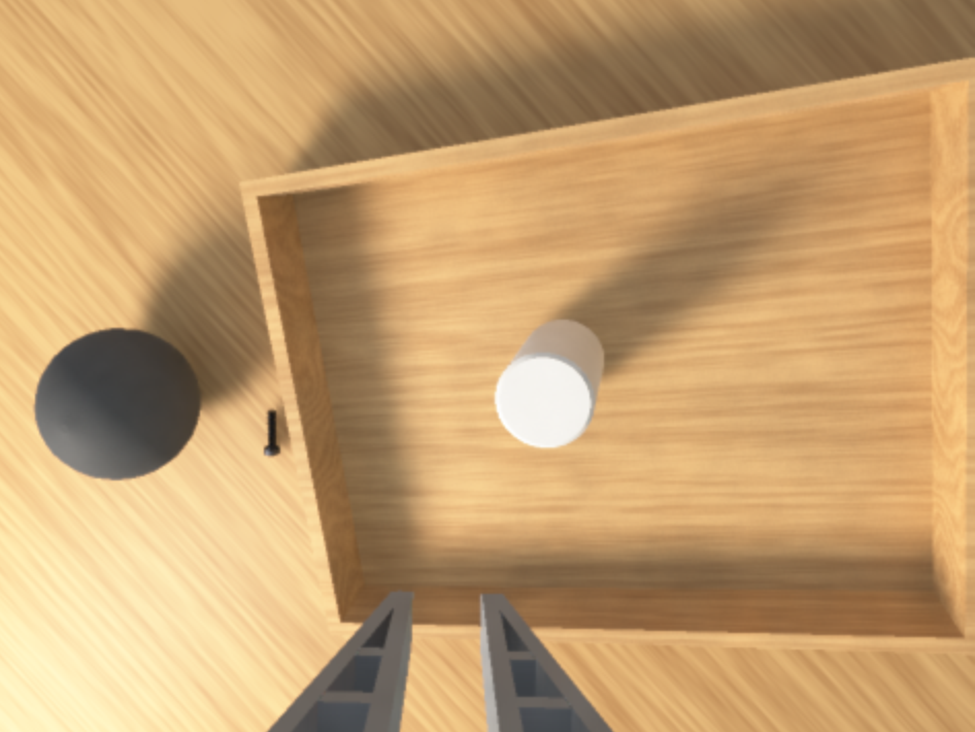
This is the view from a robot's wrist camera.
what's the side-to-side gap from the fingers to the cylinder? 0.033 m right
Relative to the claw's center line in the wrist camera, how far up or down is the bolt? 0.010 m up
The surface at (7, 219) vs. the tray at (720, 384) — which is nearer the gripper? the tray
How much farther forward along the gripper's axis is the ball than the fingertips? 0.158 m
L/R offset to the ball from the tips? 0.132 m left
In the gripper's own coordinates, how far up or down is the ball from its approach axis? 0.028 m up
